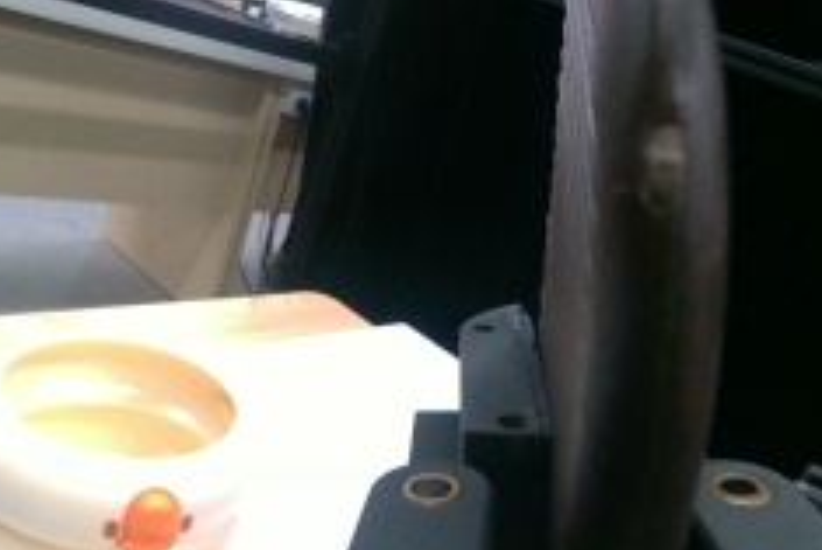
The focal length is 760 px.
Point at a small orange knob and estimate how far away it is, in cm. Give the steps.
Position in the image: (148, 516)
Opposite edges: (124, 511), (178, 538)
Size in pixels = √((178 - 124)² + (538 - 511)²) = 60 px
True size ≈ 1.8 cm
Depth = focal length · true size / size in pixels = 760 · 1.8 / 60 = 22.8 cm
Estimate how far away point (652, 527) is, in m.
0.063
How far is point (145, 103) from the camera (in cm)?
159.7
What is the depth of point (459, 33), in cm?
140.7
